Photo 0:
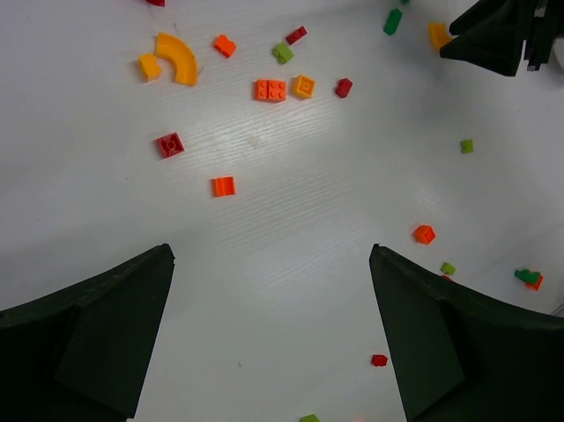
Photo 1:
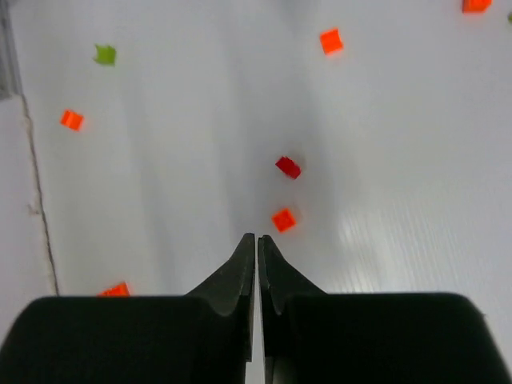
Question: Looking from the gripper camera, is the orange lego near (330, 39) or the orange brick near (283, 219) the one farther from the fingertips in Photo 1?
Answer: The orange lego.

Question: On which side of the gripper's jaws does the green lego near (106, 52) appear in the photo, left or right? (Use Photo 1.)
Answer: Left.

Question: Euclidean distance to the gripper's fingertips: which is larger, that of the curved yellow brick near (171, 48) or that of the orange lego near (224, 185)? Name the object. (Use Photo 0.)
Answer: The curved yellow brick.

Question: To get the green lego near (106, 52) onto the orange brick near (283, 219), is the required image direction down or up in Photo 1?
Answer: Down.

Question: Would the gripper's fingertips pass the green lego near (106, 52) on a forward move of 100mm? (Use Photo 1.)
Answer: No.

